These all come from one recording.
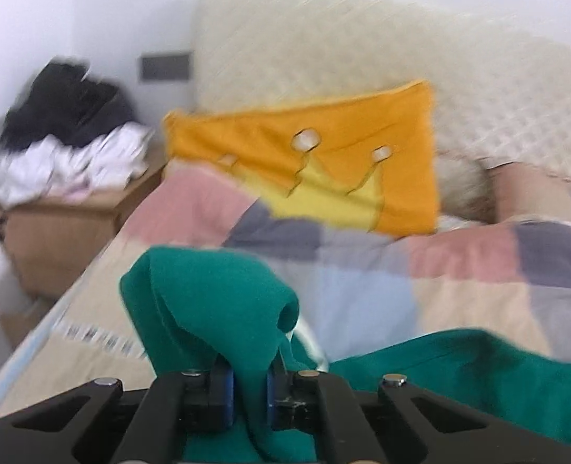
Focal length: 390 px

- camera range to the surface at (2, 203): 80.4 centimeters
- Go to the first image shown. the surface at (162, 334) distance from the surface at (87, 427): 7.2 centimeters
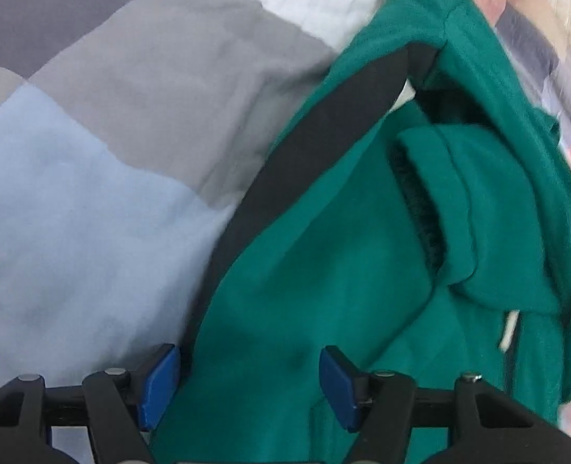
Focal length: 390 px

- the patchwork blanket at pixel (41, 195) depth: 15.2 centimeters
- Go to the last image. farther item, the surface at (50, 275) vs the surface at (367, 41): the surface at (367, 41)
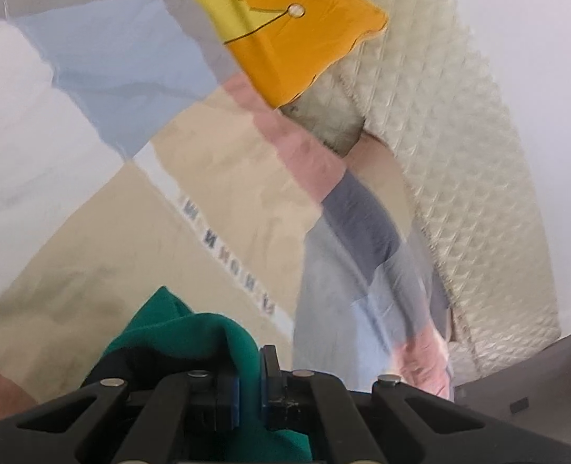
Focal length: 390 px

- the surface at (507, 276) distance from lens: 107.3 centimeters
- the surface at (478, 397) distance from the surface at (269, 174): 138.2 centimeters
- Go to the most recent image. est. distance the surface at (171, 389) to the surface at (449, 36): 97.4 centimeters
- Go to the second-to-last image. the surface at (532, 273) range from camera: 31.3 centimeters
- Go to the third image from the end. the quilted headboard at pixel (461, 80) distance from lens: 86.6 centimeters
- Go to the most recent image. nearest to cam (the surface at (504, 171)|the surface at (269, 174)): the surface at (269, 174)
